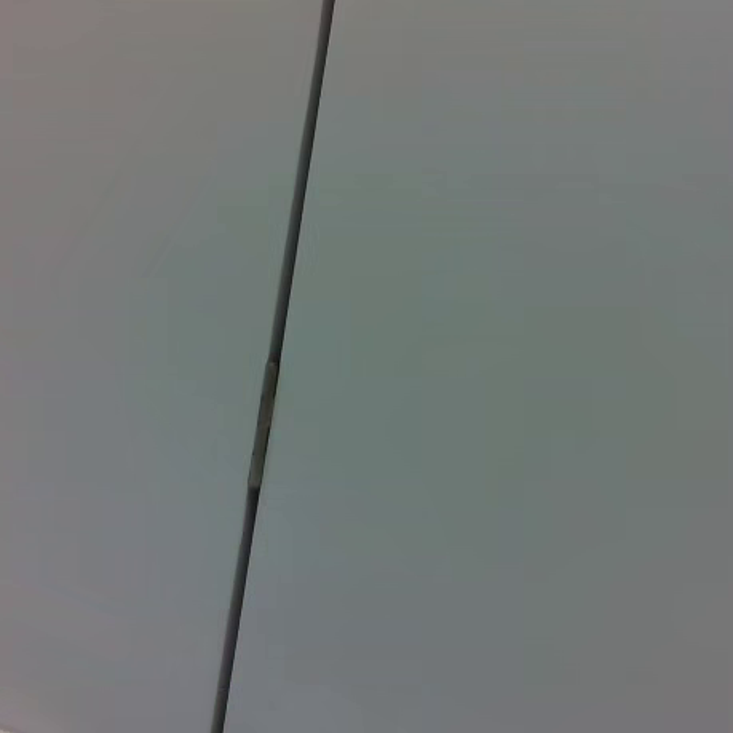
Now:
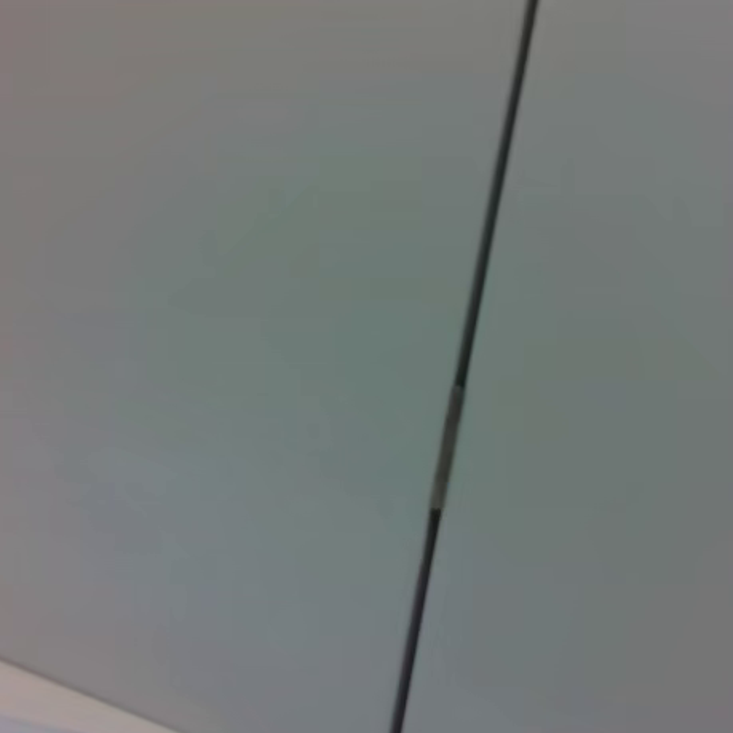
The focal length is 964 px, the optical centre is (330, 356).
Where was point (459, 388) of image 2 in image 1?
[273, 365]
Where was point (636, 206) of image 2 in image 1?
[436, 180]
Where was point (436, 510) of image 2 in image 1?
[255, 487]
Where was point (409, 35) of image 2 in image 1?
[211, 5]
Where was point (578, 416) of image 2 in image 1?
[388, 388]
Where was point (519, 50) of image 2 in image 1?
[320, 21]
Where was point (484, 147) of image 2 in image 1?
[289, 120]
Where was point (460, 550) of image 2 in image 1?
[279, 527]
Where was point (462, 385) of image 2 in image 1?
[276, 361]
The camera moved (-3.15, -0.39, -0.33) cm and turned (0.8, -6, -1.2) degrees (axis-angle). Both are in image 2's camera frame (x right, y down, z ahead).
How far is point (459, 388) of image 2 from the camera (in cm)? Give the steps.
In image 1: (273, 365)
Lens distortion: small
Without the rotation = (273, 365) rotated by (-0.8, 6, 1.2) degrees = (374, 378)
Shift in x = 374 - 459 = -85 px
Pixels from centre = 374 - 330 = 44 px
Depth = (focal length * move right - pixels from centre * move ahead) / shift = (964 * (-3.15) - 44 * (-0.33)) / (-85) = (-3036.6 - (-14.52)) / (-85) = -3022.08 / (-85) = 35.6 cm
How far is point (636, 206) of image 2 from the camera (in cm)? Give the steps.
In image 1: (436, 180)
Lens distortion: small
Without the rotation = (436, 180) rotated by (-0.8, 6, 1.2) degrees = (543, 194)
Shift in x = 543 - 636 = -93 px
Pixels from centre = 543 - 330 = 213 px
Depth = (focal length * move right - pixels from centre * move ahead) / shift = (964 * (-3.15) - 213 * (-0.33)) / (-93) = (-3036.6 - (-70.29)) / (-93) = -2966.31 / (-93) = 31.9 cm
